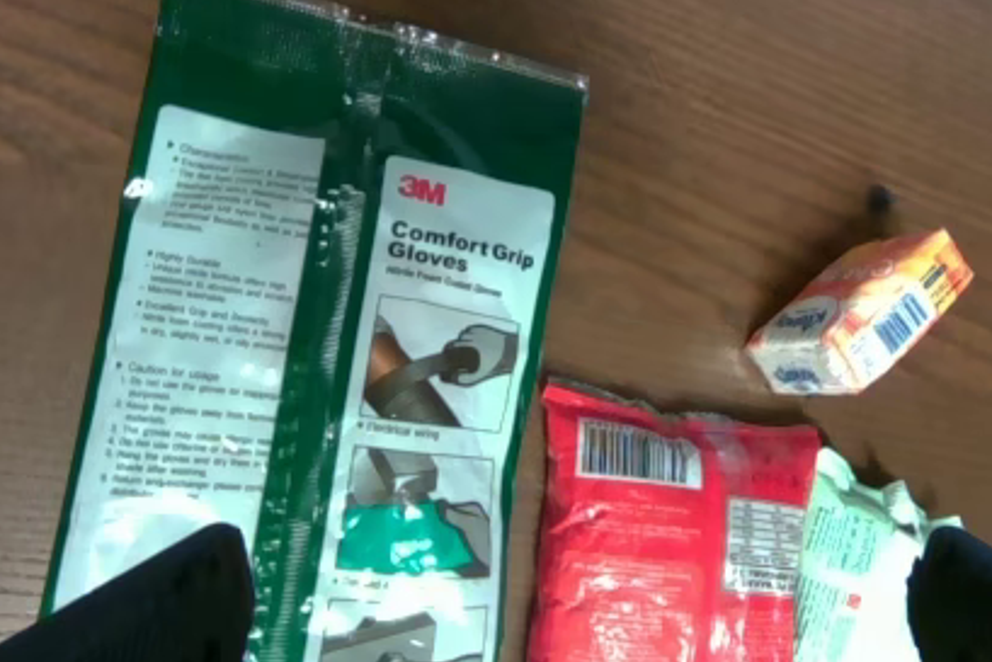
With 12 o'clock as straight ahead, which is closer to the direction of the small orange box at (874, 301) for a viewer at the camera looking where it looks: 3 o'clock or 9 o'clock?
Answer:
3 o'clock
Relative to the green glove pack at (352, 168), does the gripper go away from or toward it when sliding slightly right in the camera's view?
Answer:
away from
